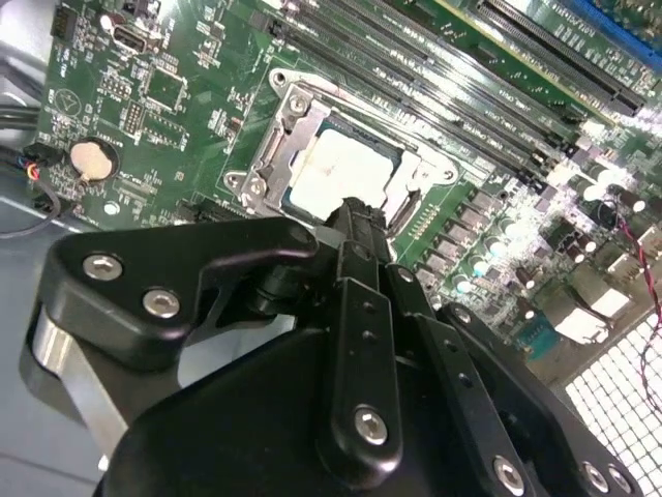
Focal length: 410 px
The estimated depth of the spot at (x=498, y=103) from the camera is 0.188 m.
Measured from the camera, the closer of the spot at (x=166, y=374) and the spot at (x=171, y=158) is the spot at (x=166, y=374).
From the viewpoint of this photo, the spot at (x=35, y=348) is 0.072 m away.
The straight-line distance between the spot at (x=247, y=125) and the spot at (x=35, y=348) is 0.147 m.
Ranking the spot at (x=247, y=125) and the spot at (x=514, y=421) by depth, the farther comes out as the spot at (x=247, y=125).
